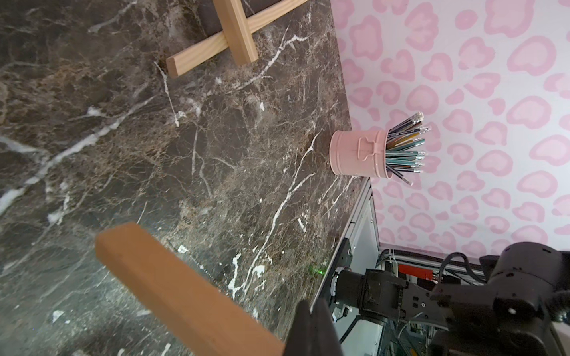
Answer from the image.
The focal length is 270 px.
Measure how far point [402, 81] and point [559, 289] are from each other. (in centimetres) 51.9
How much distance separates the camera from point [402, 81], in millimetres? 603
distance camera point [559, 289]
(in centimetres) 18.4
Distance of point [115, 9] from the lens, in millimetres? 212
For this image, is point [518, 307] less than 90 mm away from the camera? no
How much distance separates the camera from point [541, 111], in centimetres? 50.7
